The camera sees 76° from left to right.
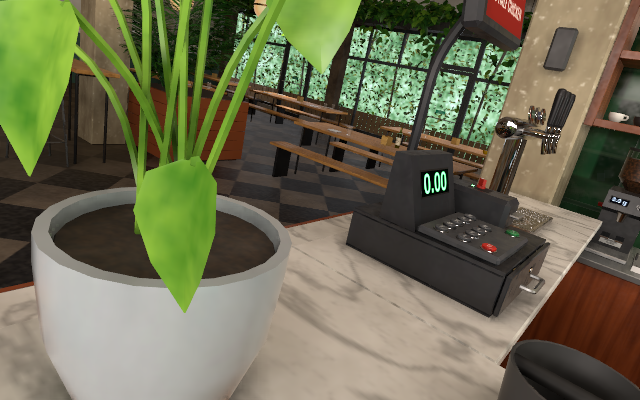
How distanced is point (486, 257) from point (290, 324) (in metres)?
0.431

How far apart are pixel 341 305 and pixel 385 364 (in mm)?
161

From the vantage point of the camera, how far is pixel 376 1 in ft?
28.678

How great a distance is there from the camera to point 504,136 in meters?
1.467

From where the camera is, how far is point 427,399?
584mm

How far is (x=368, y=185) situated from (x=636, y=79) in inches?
164.67

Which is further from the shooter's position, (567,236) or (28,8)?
(567,236)

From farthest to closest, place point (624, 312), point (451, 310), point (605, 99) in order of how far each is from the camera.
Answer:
1. point (605, 99)
2. point (624, 312)
3. point (451, 310)

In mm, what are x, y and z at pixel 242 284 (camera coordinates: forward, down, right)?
(385, 79, -73)

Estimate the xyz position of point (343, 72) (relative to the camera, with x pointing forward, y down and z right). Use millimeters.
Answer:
(10034, -3126, 576)

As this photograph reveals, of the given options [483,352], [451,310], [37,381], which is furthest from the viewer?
[451,310]

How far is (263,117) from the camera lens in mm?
11071

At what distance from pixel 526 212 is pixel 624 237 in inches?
25.31

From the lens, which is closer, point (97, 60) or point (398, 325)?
point (398, 325)

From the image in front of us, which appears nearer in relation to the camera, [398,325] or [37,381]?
[37,381]

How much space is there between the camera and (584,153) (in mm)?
2299

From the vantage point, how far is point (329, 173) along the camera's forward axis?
6.416 metres

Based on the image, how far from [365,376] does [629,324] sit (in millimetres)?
1745

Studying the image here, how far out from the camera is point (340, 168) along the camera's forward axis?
188.84 inches

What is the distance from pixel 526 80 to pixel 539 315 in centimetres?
119.3

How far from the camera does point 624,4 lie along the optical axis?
1.847m

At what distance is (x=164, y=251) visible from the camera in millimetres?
301

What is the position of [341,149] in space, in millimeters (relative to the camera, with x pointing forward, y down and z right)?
(6519, -804, 342)
